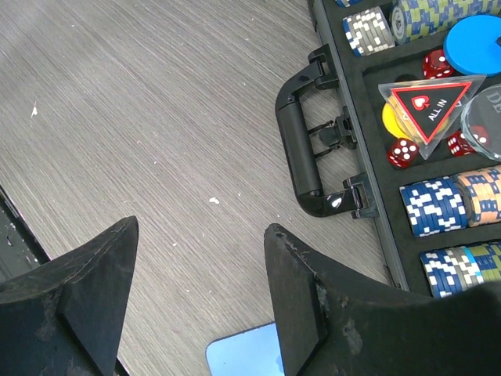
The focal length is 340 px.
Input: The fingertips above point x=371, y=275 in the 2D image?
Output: Yes.
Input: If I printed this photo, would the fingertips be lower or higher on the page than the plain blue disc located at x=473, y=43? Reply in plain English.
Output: The fingertips are lower in the photo.
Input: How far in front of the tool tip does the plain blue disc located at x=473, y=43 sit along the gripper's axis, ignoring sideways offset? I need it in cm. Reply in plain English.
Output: The along-axis distance from the fingertips to the plain blue disc located at x=473, y=43 works out to 16.7 centimeters.
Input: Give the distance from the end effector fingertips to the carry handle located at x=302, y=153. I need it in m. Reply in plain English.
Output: Straight-line range from the fingertips to the carry handle located at x=302, y=153: 0.197 meters.
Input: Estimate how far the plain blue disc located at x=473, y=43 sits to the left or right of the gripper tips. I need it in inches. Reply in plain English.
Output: The arm's lateral step to align the jaws with the plain blue disc located at x=473, y=43 is 8.2 inches right.
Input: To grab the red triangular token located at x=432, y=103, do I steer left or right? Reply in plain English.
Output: Compared with the jaws, the red triangular token located at x=432, y=103 is off to the right.
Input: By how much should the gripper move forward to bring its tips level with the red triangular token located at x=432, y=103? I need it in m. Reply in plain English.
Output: The approach depth from the fingertips to the red triangular token located at x=432, y=103 is about 0.137 meters.
